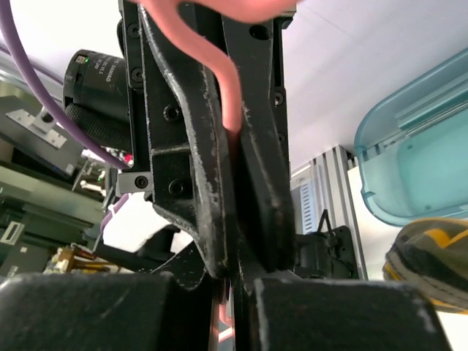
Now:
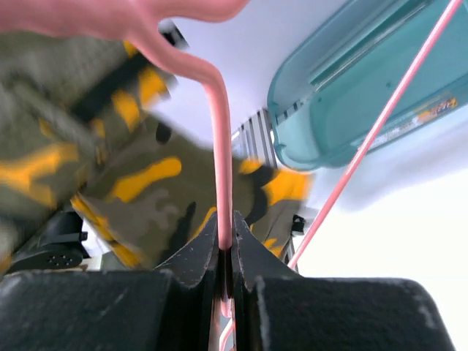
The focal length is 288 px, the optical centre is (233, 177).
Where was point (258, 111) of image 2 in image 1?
[333, 147]
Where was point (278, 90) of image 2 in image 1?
[366, 133]
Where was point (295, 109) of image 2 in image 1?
[377, 151]
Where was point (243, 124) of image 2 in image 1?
[315, 158]
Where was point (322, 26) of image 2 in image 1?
[425, 74]
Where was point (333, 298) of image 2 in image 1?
on the gripper
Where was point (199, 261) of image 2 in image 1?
on the gripper
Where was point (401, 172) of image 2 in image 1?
out of view
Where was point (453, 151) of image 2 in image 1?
out of view
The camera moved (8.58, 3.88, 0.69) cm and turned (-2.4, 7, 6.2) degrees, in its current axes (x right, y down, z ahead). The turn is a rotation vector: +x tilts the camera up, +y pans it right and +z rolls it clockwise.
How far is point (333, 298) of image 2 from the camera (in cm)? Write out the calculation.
In image 1: it moves with the camera, so can't triangulate
Depth by eye ≈ 3.2 cm
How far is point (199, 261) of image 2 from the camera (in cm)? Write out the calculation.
In image 1: it moves with the camera, so can't triangulate
Depth by eye ≈ 8.3 cm
